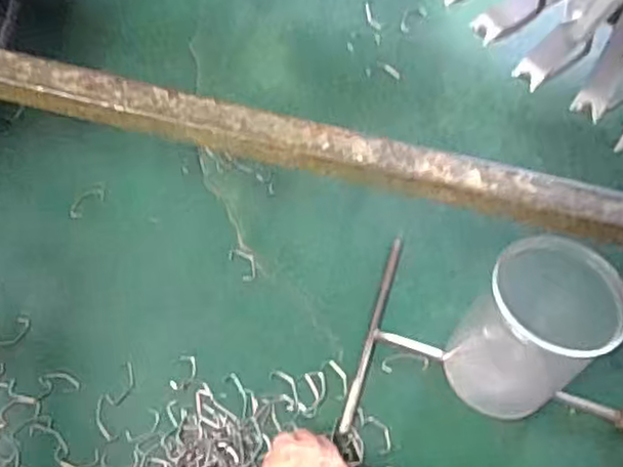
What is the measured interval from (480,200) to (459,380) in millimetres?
178

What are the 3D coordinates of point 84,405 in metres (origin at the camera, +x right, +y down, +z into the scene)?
(-0.205, 0.155, 0.599)

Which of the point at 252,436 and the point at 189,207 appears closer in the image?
the point at 252,436

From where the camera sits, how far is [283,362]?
0.64 meters

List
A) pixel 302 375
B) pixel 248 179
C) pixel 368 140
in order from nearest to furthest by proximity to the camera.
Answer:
pixel 368 140 → pixel 302 375 → pixel 248 179

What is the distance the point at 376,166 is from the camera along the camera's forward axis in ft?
1.81

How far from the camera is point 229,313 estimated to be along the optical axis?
0.65m

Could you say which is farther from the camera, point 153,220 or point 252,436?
point 153,220

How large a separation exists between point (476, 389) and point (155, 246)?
326 millimetres

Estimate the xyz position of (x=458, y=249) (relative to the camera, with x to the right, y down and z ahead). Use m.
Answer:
(0.137, 0.017, 0.689)

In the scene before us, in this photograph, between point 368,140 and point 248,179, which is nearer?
point 368,140

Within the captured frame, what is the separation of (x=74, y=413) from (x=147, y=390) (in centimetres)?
6.8

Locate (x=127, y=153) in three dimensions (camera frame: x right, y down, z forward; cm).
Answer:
(-18.8, -8.1, 69.8)

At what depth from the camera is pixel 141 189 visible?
68.8 cm

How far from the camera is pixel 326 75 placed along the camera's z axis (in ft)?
2.48

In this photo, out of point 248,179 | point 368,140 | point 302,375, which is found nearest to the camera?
point 368,140

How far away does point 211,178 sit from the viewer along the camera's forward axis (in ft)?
2.30

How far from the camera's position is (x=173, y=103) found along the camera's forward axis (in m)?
0.55

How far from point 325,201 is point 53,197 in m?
0.27

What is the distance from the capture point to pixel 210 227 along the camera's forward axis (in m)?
0.68

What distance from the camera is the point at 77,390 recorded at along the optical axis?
603 mm

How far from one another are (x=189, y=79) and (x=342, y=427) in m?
0.39

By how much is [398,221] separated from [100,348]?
310 millimetres
